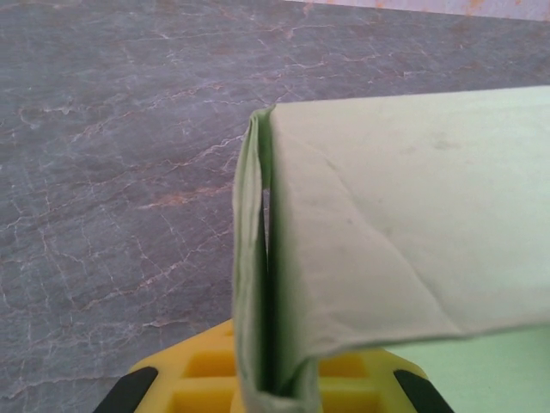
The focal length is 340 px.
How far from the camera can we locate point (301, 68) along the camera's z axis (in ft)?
1.143

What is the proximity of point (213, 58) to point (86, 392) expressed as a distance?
295 millimetres

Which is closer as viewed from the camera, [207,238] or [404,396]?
[404,396]

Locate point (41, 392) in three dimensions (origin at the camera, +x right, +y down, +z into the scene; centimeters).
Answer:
(-10.9, 8.8, 16.0)

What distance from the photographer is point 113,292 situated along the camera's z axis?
19.1 centimetres

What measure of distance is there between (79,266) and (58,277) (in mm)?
12

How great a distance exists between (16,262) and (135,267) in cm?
6.6

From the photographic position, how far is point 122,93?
28.7cm

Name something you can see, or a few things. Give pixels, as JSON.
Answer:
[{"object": "paper box", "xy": [404, 216]}]

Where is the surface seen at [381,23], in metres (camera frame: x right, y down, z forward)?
(0.143, -0.238, 0.434)

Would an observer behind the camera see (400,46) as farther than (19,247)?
Yes

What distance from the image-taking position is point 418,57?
399 millimetres

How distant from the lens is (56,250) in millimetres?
200

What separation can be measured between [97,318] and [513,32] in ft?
2.031

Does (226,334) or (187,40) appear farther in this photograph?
(187,40)

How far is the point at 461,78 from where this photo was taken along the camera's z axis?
0.384 m

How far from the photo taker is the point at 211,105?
0.967 ft

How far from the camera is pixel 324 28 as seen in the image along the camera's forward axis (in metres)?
0.404
